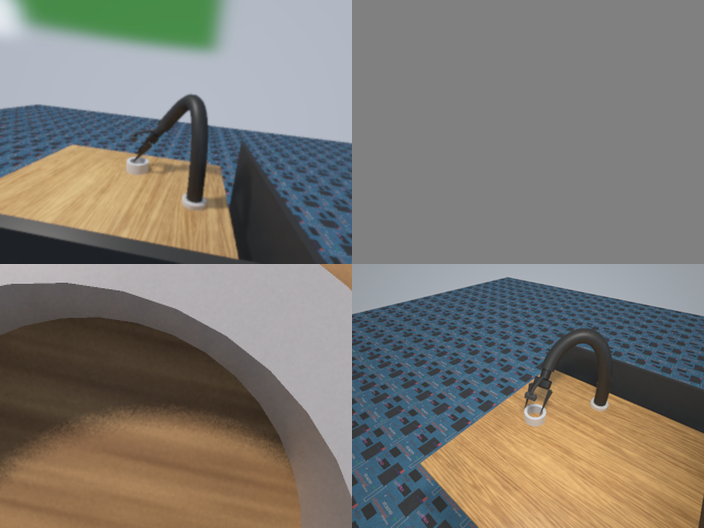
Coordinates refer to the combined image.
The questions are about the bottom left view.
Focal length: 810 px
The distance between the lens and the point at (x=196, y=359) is 14 cm.
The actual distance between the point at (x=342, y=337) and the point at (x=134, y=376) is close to 5 cm.
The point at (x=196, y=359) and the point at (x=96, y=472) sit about 3 cm from each other.
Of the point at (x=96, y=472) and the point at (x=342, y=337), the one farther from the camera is the point at (x=96, y=472).
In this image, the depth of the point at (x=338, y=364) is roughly 10 cm.
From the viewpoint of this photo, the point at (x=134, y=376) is 14 cm away.
